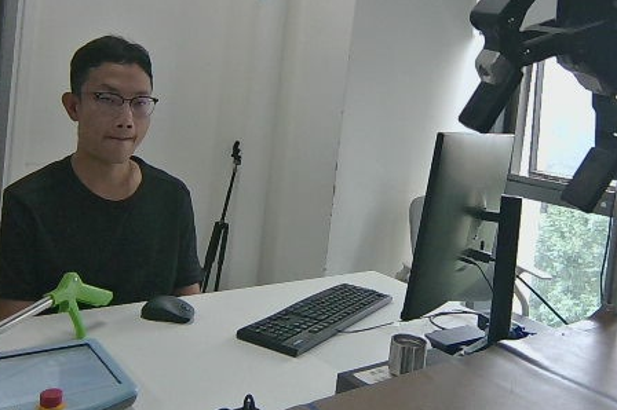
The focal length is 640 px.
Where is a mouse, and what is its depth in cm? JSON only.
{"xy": [163, 308], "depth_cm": 129.0}
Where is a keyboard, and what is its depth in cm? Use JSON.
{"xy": [291, 332], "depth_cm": 126.6}
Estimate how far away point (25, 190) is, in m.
1.34
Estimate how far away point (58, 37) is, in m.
2.38
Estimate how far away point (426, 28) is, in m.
2.75
